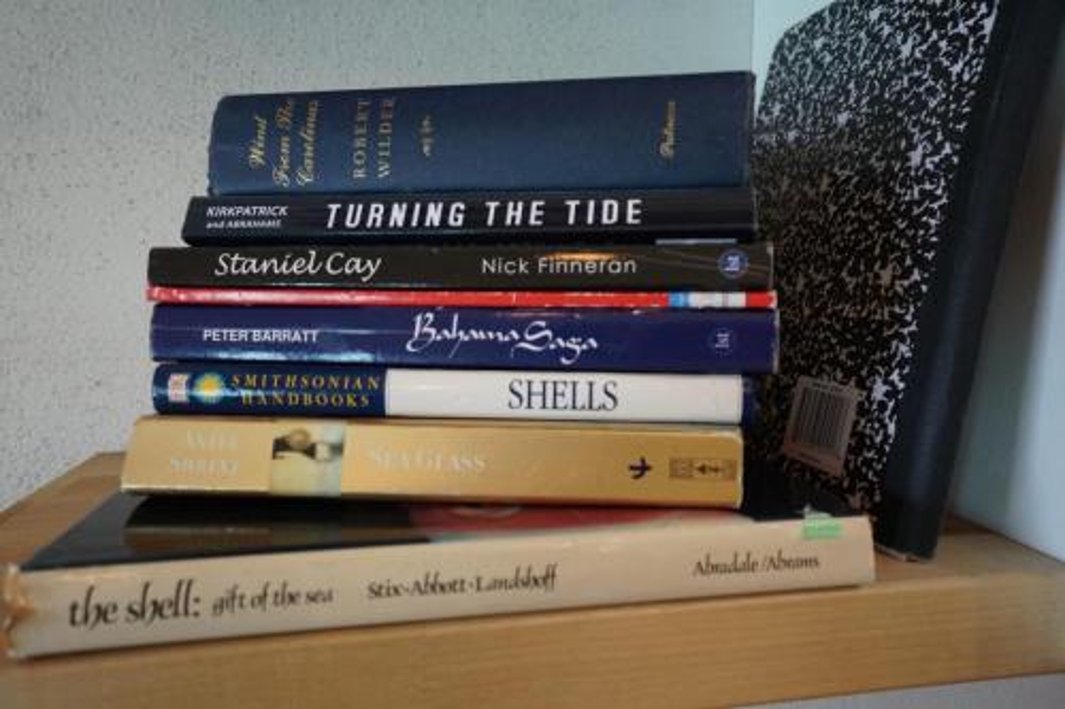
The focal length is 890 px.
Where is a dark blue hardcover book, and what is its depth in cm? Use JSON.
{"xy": [471, 339], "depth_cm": 32.2}
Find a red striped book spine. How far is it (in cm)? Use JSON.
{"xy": [463, 299], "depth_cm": 32.5}
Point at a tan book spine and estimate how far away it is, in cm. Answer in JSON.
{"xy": [437, 458], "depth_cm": 31.3}
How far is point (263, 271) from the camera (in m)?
0.333
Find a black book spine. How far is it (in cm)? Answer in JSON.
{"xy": [471, 269], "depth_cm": 32.5}
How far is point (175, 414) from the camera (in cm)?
33.0
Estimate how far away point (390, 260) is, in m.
0.328
